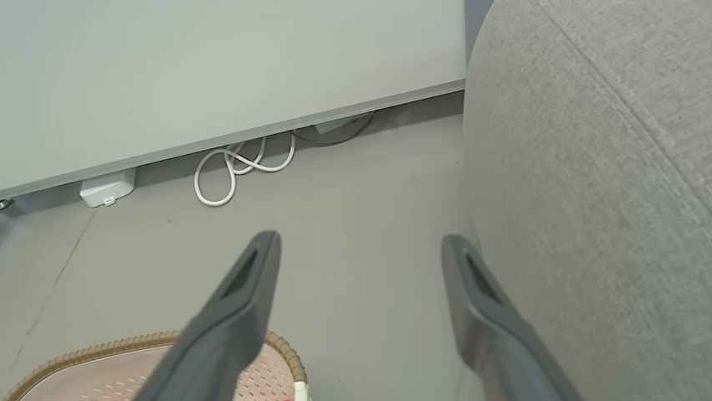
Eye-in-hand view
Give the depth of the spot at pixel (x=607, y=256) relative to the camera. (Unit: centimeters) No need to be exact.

16 cm or so.

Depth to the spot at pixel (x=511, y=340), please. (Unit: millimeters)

Around 70 mm.

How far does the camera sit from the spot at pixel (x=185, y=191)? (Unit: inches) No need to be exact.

30 in or so.

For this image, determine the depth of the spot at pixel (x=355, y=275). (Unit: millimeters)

555 mm or so.

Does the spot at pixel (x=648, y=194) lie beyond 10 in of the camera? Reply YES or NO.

NO

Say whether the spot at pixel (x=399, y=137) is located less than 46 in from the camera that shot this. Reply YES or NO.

YES

